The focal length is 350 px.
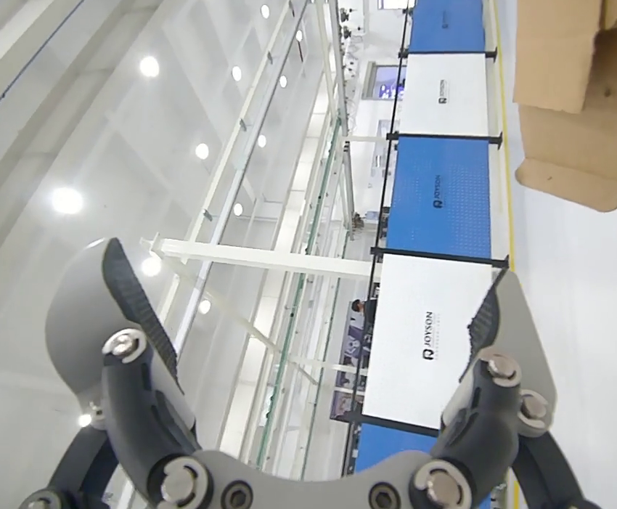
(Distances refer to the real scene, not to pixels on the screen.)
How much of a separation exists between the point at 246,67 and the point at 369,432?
20.869 ft

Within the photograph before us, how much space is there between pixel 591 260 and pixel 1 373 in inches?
215.28

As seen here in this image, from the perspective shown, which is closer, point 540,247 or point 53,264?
point 540,247

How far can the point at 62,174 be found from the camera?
168.17 inches

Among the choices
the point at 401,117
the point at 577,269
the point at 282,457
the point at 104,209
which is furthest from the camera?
the point at 282,457

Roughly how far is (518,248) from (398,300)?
39.34 inches

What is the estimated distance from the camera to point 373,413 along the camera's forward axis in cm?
247.2

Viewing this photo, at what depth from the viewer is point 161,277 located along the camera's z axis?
438.8 centimetres

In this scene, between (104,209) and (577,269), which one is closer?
(577,269)

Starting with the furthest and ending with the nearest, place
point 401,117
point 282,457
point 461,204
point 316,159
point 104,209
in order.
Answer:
point 316,159
point 282,457
point 104,209
point 401,117
point 461,204

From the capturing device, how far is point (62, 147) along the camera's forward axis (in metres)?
4.284

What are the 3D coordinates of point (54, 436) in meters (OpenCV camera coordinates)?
(-3.135, 2.236, 4.105)

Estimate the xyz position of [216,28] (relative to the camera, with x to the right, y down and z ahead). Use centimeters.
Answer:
(-158.1, -388.6, 589.8)

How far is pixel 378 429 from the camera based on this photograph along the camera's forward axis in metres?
2.411

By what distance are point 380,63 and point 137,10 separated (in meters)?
4.455

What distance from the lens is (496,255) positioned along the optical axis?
2905mm

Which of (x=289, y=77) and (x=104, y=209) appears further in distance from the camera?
(x=289, y=77)

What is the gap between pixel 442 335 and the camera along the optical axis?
2653 mm

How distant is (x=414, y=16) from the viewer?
4.444m

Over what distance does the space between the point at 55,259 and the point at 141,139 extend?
80.25 inches

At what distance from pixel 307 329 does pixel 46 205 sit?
448.5cm

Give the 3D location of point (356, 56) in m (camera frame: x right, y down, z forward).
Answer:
(0.994, -4.076, 7.095)

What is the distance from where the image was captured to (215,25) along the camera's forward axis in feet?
19.277
